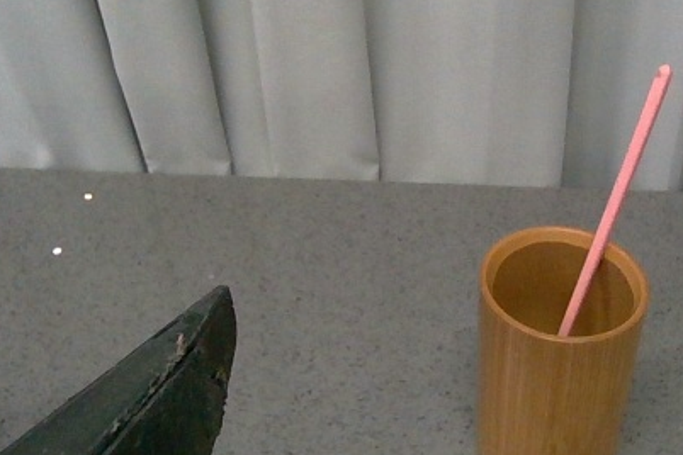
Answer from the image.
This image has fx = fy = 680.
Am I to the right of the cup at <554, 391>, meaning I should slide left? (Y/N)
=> N.
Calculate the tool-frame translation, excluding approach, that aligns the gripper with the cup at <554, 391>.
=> 4.3 centimetres to the right; 18.3 centimetres down.
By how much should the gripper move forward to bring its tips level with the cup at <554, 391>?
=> 14.0 centimetres.
